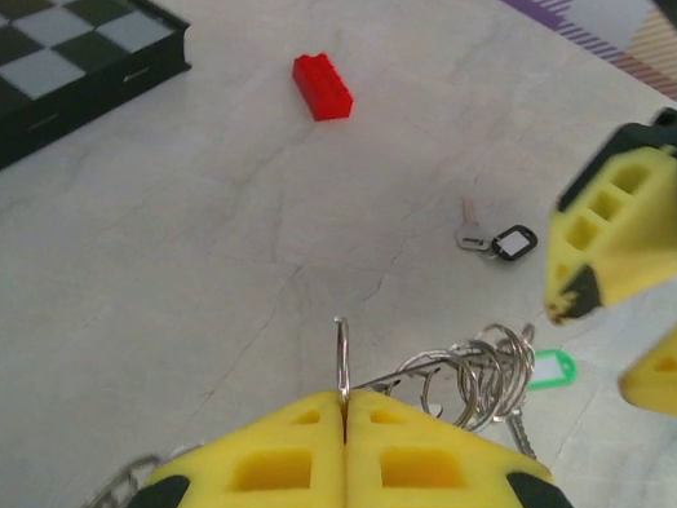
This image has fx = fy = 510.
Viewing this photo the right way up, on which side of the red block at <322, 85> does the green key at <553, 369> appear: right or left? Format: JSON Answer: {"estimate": "right"}
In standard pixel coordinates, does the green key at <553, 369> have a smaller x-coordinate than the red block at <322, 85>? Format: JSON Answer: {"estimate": "no"}
